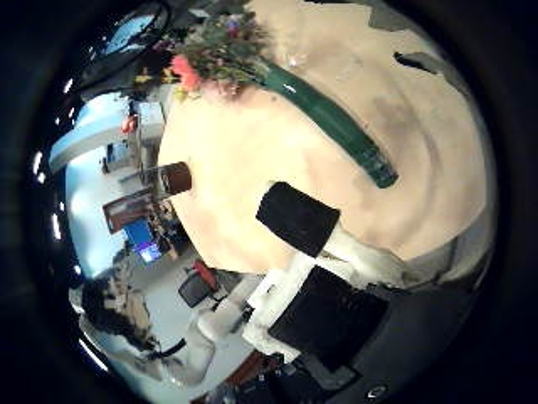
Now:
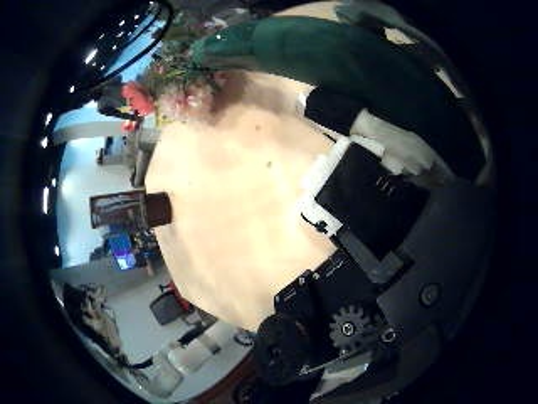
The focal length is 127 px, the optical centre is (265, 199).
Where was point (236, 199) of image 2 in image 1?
[251, 137]
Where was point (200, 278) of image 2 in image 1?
[225, 233]
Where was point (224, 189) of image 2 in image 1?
[240, 133]
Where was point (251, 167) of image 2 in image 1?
[260, 108]
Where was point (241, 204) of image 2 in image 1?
[256, 139]
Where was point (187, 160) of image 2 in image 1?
[202, 124]
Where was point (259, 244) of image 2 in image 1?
[276, 169]
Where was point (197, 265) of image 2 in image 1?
[221, 219]
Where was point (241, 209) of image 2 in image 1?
[256, 144]
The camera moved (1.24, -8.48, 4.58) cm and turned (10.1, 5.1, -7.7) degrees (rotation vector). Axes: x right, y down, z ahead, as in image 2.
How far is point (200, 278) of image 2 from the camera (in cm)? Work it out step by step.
In image 1: (225, 233)
Lens distortion: too large to triangulate
Depth ≈ 32.9 cm
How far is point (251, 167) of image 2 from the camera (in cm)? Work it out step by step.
In image 1: (260, 108)
Lens distortion: too large to triangulate
Depth ≈ 18.5 cm
